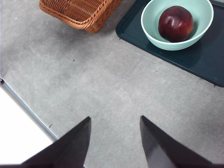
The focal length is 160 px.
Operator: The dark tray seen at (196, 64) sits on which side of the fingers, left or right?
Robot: Right.
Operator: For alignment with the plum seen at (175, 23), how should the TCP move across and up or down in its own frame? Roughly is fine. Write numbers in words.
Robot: Eleven centimetres right and seven centimetres up.
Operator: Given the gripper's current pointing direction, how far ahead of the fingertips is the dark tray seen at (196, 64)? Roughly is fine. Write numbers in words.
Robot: Eighteen centimetres.
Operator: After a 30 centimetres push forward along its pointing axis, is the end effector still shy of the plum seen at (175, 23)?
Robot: No.
